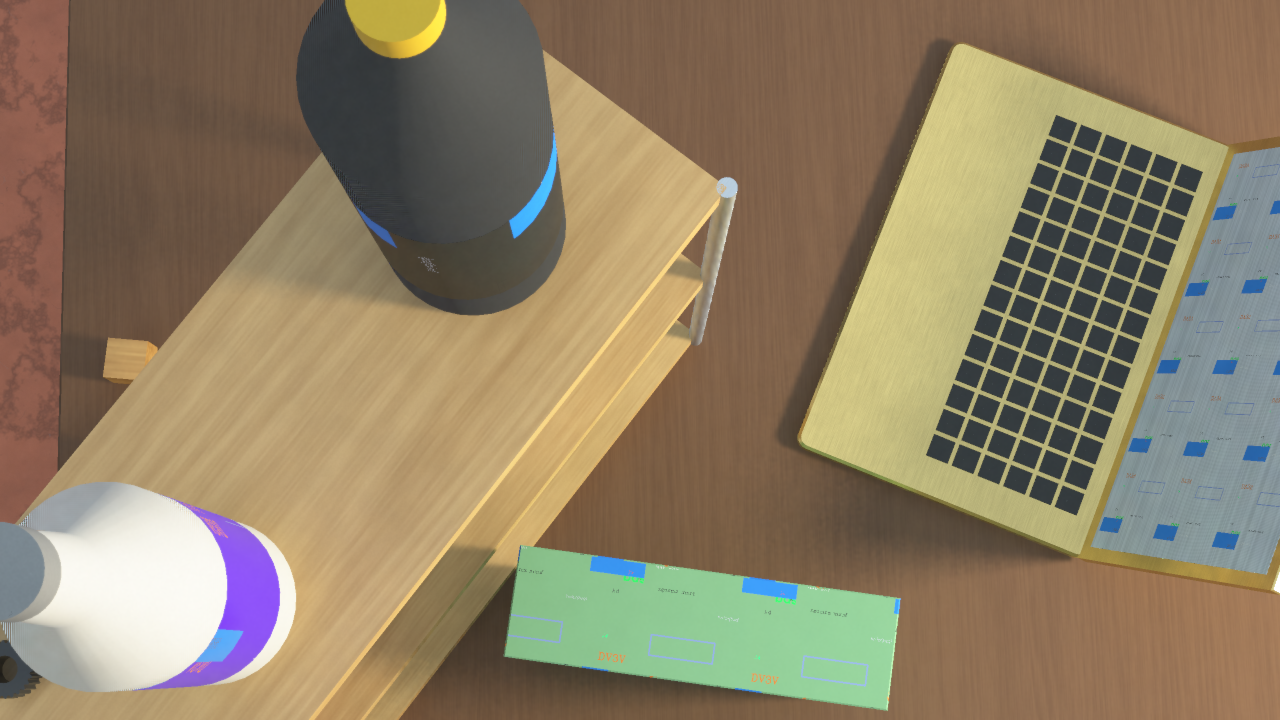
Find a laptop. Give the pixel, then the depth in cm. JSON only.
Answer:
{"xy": [1072, 330], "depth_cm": 130.3}

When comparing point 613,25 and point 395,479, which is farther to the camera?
point 613,25

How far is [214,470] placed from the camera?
0.87 metres

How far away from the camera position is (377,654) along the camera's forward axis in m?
1.06

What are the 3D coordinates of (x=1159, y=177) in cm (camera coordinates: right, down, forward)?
(36.8, -12.9, 132.1)

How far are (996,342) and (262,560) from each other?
659mm

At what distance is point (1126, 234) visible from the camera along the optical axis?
4.314 feet

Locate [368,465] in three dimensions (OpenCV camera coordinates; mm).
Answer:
(-127, 49, 870)

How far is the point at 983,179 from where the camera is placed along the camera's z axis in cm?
132.1

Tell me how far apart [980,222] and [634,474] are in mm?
302

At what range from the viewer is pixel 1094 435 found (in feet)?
4.24

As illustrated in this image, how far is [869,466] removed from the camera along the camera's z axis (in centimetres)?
128.8

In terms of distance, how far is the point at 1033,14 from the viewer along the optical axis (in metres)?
1.35

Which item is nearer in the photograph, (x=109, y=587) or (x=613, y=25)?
(x=109, y=587)

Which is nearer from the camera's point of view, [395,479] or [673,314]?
[395,479]

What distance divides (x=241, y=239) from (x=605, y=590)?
46.4 centimetres

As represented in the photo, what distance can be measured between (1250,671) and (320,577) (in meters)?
0.71

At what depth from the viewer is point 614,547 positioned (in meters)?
1.29

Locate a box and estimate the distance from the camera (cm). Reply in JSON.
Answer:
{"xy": [702, 627], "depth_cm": 100.1}
